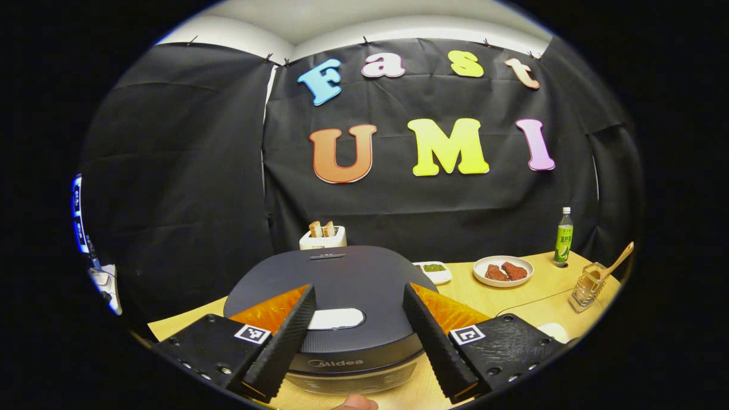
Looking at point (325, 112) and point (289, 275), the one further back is point (325, 112).
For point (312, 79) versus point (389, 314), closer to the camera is point (389, 314).
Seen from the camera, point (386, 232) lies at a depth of 77.8 cm.
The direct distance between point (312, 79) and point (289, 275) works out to 108.5 cm.
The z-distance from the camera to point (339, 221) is 80.2 cm.
